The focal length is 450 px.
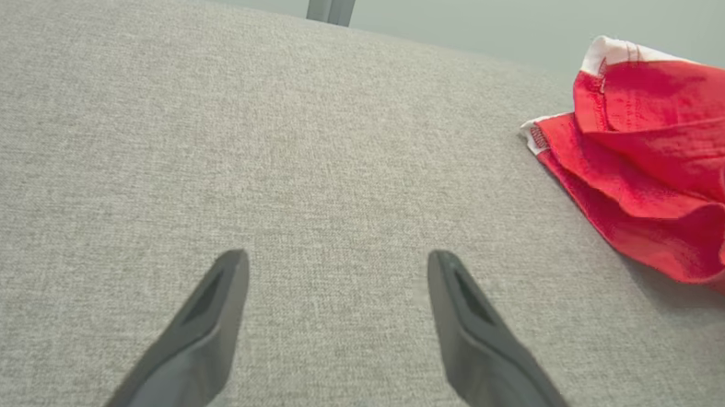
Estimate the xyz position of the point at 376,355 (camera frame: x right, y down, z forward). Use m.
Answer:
(0.005, 0.053, 0.154)

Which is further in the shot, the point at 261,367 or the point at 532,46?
the point at 532,46

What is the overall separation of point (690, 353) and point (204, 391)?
0.715 ft

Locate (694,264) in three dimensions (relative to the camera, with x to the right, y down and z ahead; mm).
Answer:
(146, 27, 206)

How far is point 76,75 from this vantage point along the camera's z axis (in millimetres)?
215

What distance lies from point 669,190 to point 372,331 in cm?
17.8

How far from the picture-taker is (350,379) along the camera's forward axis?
145mm

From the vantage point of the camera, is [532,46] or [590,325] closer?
[590,325]

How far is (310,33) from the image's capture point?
34.9cm

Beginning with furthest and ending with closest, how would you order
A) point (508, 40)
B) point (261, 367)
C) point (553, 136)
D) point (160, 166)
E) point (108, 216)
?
point (508, 40), point (553, 136), point (160, 166), point (108, 216), point (261, 367)

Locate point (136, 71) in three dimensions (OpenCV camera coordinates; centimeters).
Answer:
(-11.9, -7.0, 23.3)

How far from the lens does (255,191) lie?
0.629 feet

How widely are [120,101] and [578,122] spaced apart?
0.811 ft

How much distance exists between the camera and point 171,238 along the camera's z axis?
0.162 meters

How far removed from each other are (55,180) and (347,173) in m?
0.124

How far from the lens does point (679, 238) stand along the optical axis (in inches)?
8.54

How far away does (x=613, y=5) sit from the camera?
765 millimetres

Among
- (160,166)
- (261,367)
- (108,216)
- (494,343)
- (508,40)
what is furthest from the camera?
(508,40)

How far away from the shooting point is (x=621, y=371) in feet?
0.598

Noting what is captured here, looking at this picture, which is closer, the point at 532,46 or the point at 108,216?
the point at 108,216

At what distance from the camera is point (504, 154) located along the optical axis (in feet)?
0.905

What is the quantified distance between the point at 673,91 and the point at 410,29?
515mm

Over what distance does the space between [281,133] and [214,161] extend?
0.041 meters
